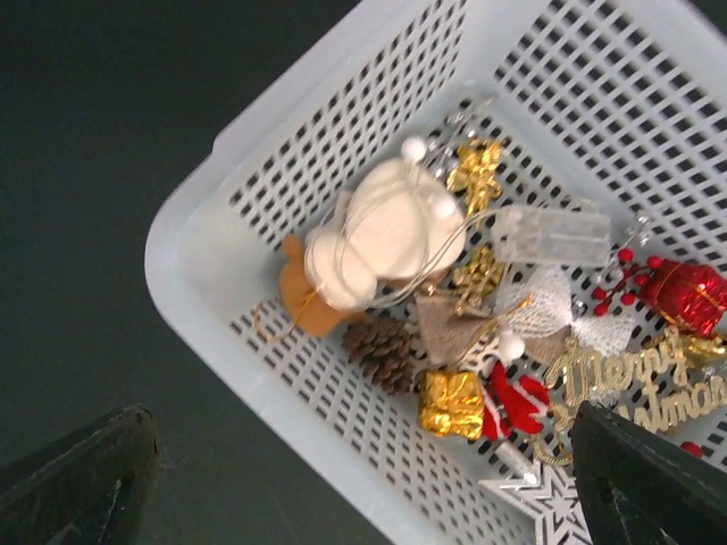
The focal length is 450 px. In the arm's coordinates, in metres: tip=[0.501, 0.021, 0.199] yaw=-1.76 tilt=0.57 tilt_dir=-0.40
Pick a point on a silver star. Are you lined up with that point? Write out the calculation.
Silver star: at (545, 499)
Spot straight below the gripper: (334, 368)
Offset right in the image ≈ 0.130 m
Offset up in the image ≈ -0.081 m
Image right, in the arm's axes = (cos(yaw), sin(yaw)) = (cos(-1.76), sin(-1.76)) = (-0.188, -0.982)
Image up, in the arm's axes = (-sin(yaw), cos(yaw)) = (0.982, -0.188)
Move = offset right * image right + offset up * image up = 0.130 * (-0.188, -0.982) + (-0.081) * (0.982, -0.188) = (-0.104, -0.112) m
Goal = tip + move = (0.501, 0.021) + (-0.104, -0.112) = (0.397, -0.091) m
Length of the move = sqrt((-0.104)^2 + (-0.112)^2) = 0.153 m
Lined up (within 0.02 m)? 0.153 >= 0.02, so no
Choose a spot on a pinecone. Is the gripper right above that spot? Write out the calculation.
Pinecone: at (383, 353)
Spot straight below the gripper: (334, 368)
Offset right in the image ≈ 0.028 m
Offset up in the image ≈ 0.007 m
Image right, in the arm's axes = (cos(yaw), sin(yaw)) = (cos(-1.76), sin(-1.76)) = (-0.188, -0.982)
Image up, in the arm's axes = (-sin(yaw), cos(yaw)) = (0.982, -0.188)
Move = offset right * image right + offset up * image up = 0.028 * (-0.188, -0.982) + 0.007 * (0.982, -0.188) = (0.002, -0.029) m
Goal = tip + move = (0.501, 0.021) + (0.002, -0.029) = (0.503, -0.008) m
Length of the move = sqrt(0.002^2 + (-0.029)^2) = 0.029 m
Lined up (within 0.02 m)? 0.029 >= 0.02, so no
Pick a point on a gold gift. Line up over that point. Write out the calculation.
Gold gift: at (450, 405)
Spot straight below the gripper: (334, 368)
Offset right in the image ≈ 0.065 m
Offset up in the image ≈ -0.021 m
Image right, in the arm's axes = (cos(yaw), sin(yaw)) = (cos(-1.76), sin(-1.76)) = (-0.188, -0.982)
Image up, in the arm's axes = (-sin(yaw), cos(yaw)) = (0.982, -0.188)
Move = offset right * image right + offset up * image up = 0.065 * (-0.188, -0.982) + (-0.021) * (0.982, -0.188) = (-0.033, -0.060) m
Goal = tip + move = (0.501, 0.021) + (-0.033, -0.060) = (0.468, -0.039) m
Length of the move = sqrt((-0.033)^2 + (-0.060)^2) = 0.068 m
Lined up already (within 0.02 m)? 0.068 >= 0.02, so no
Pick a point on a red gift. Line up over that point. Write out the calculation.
Red gift: at (685, 294)
Spot straight below the gripper: (334, 368)
Offset right in the image ≈ 0.214 m
Offset up in the image ≈ 0.042 m
Image right, in the arm's axes = (cos(yaw), sin(yaw)) = (cos(-1.76), sin(-1.76)) = (-0.188, -0.982)
Image up, in the arm's axes = (-sin(yaw), cos(yaw)) = (0.982, -0.188)
Move = offset right * image right + offset up * image up = 0.214 * (-0.188, -0.982) + 0.042 * (0.982, -0.188) = (0.001, -0.218) m
Goal = tip + move = (0.501, 0.021) + (0.001, -0.218) = (0.502, -0.197) m
Length of the move = sqrt(0.001^2 + (-0.218)^2) = 0.218 m
Lined up already (within 0.02 m)? 0.218 >= 0.02, so no
